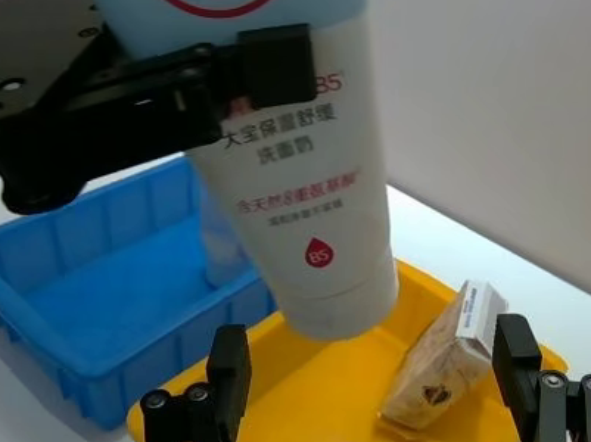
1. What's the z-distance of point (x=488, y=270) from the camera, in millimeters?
573 millimeters
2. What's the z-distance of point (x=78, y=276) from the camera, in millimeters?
524 millimeters
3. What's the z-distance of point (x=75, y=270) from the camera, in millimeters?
527 millimeters
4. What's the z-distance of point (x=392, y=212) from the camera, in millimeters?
645 millimeters
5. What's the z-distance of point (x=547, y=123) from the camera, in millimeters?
534 millimeters
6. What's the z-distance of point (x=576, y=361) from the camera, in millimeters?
481 millimeters
